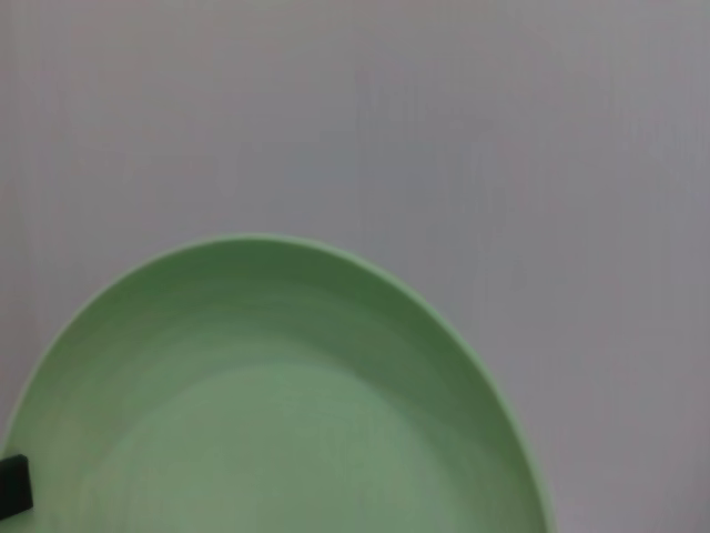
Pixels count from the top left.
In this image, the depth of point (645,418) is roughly 27 cm.
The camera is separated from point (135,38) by 31 cm.
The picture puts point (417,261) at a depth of 29 cm.
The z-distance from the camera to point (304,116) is 29 cm.
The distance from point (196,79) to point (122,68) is 4 cm.
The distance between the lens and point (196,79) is 30 cm.
